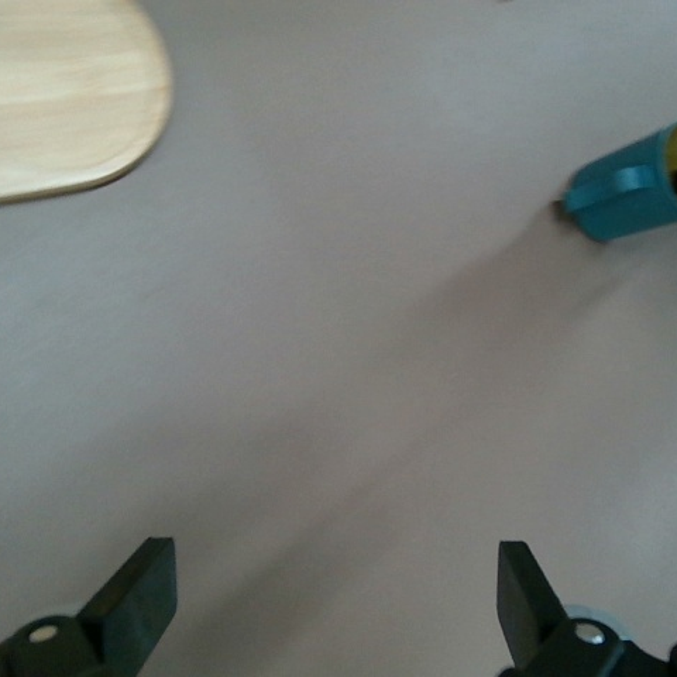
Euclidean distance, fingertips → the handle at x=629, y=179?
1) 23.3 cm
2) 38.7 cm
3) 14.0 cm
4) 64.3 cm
2
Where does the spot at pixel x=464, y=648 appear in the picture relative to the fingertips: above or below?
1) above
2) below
2
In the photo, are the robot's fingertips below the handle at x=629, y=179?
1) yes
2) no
1
